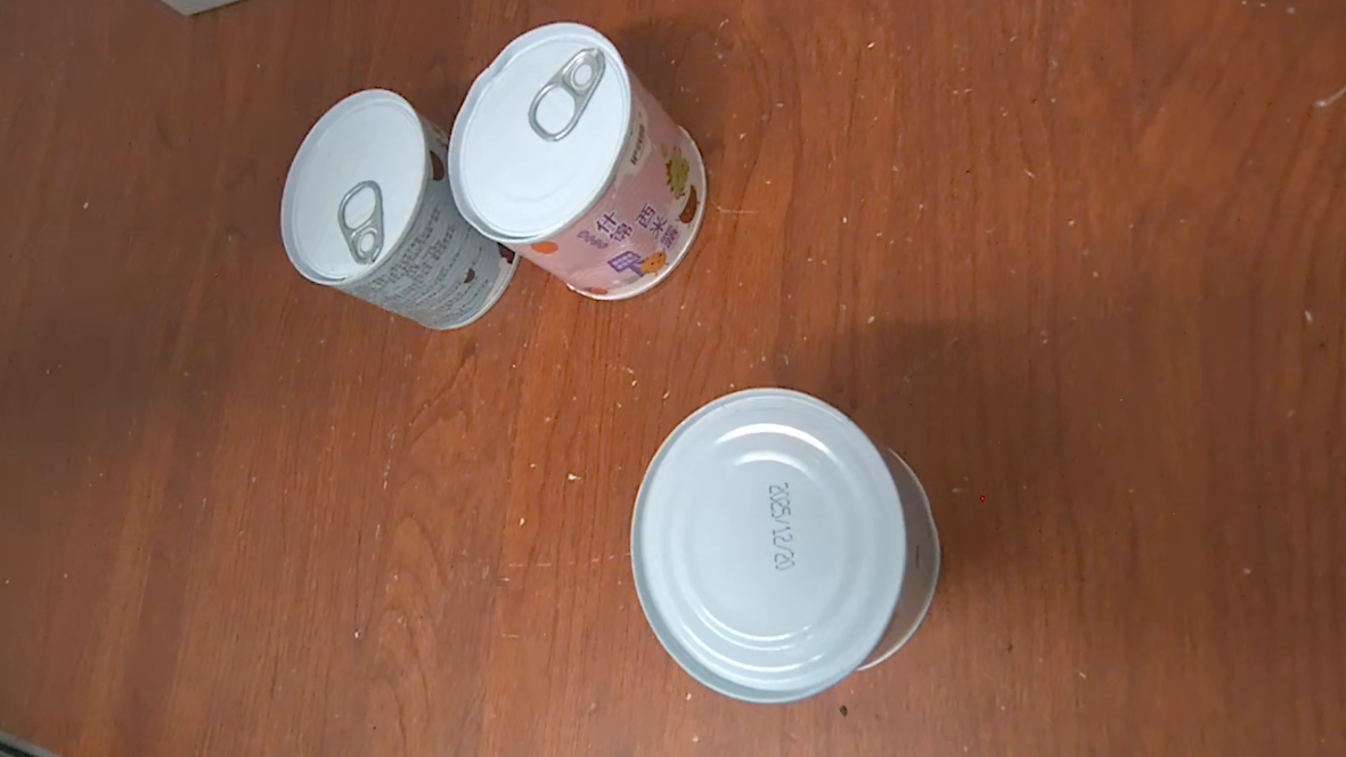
Could a parallel gripper set to 0.05 metres close around the pink can @ 574,168? Reply YES or NO.
Answer: NO
The pink can @ 574,168, length end to end, in m?
Answer: 0.095 metres
How far does the pink can @ 574,168 sit from the white-ended can @ 786,558, in m?
Answer: 0.138 metres
So which is further, the pink can @ 574,168 or the white-ended can @ 786,558?
Answer: The pink can
